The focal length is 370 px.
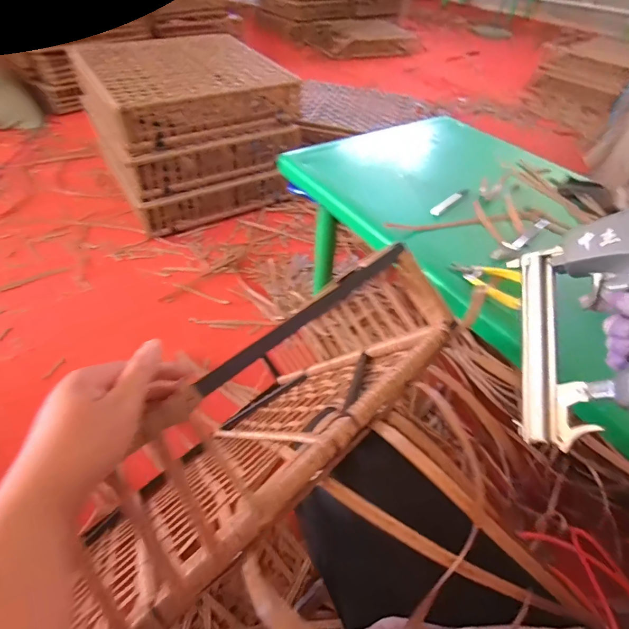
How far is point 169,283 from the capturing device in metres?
1.356

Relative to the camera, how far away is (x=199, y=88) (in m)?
1.229

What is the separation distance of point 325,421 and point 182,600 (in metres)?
0.209

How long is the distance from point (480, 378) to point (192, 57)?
5.061 ft

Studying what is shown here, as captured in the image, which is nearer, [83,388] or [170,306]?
[83,388]

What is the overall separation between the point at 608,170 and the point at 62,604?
77.90 inches

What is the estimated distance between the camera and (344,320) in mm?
1026

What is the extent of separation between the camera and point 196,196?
4.709 ft

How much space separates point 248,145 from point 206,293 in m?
0.593

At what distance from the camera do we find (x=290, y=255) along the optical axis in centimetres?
143.0

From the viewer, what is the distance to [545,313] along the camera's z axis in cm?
41.0

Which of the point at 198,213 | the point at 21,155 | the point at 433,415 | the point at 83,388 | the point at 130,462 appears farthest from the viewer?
the point at 21,155

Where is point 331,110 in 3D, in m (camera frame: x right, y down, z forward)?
(0.096, -1.145, 2.095)

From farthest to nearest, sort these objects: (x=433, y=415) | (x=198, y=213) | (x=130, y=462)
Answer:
(x=198, y=213), (x=433, y=415), (x=130, y=462)

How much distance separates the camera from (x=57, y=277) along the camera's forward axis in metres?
1.374

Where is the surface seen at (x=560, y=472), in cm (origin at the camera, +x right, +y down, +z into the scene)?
(56.4, 36.1, 85.6)

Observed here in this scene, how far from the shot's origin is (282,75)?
134.9cm

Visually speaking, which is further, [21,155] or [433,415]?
[21,155]

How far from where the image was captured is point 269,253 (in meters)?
1.433

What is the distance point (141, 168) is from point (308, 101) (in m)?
1.234

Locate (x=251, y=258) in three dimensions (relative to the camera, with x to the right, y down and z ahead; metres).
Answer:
(-0.237, -0.209, 1.400)

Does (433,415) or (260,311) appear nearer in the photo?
(433,415)

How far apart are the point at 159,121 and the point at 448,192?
0.935 meters
